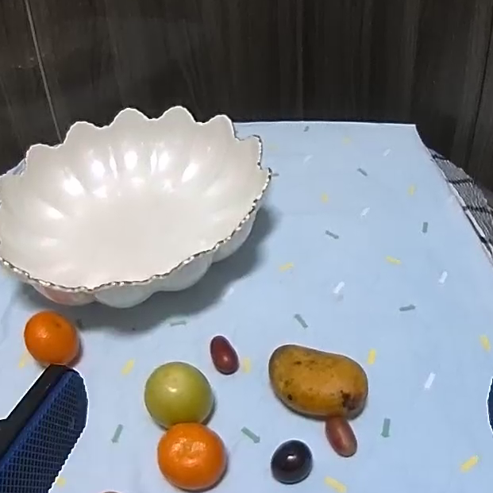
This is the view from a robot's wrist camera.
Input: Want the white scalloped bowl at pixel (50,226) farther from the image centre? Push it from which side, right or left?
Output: right
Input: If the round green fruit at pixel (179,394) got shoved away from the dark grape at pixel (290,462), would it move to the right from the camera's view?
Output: no
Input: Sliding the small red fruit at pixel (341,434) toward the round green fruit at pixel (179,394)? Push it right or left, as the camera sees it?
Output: left
